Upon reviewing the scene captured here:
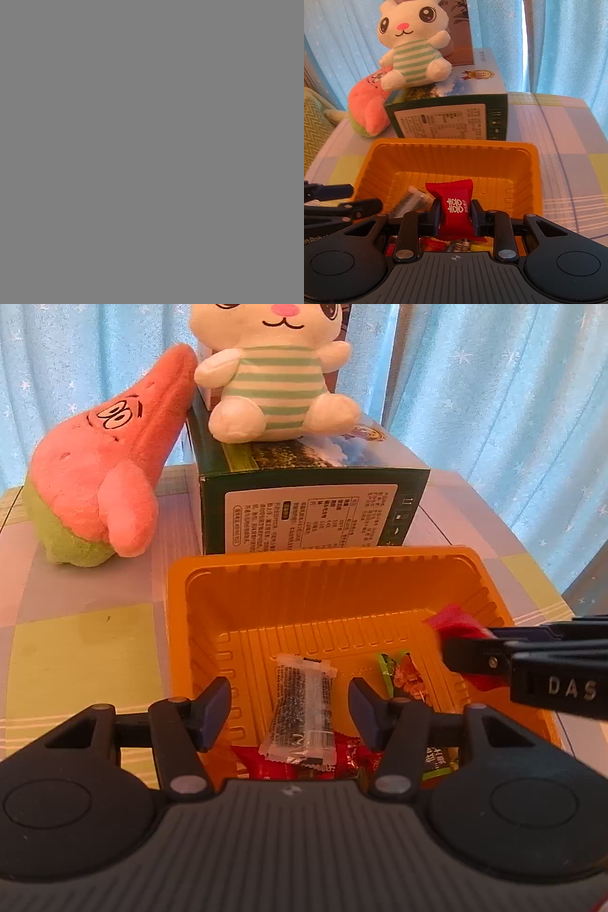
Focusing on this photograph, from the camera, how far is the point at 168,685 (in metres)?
0.256

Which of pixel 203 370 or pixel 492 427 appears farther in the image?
pixel 492 427

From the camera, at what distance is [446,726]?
0.298ft

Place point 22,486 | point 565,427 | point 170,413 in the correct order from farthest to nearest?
point 565,427 > point 22,486 > point 170,413

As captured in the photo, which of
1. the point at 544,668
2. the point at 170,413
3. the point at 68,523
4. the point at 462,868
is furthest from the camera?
the point at 170,413

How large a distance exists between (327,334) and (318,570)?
0.186 metres

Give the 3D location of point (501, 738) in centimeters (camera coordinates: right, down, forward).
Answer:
(5.3, 3.5, 7.8)

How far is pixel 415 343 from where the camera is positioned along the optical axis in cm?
39.2

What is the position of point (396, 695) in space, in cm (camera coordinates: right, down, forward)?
(7.2, 6.8, 26.1)

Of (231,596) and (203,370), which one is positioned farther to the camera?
(231,596)

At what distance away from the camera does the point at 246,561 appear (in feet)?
0.808

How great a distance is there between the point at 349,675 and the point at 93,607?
0.786 feet

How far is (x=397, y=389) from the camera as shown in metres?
0.456

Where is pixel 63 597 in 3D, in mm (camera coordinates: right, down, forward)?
(-232, -8, 281)

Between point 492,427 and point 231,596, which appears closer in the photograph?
point 231,596

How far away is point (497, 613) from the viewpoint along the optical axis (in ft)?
0.890

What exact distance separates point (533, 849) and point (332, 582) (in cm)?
24.9

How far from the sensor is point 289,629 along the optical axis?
11.73 inches

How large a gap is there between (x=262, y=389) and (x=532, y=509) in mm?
793

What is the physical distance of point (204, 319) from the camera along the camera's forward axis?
0.579 feet

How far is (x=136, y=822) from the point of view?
4.6cm

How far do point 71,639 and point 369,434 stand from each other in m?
0.338
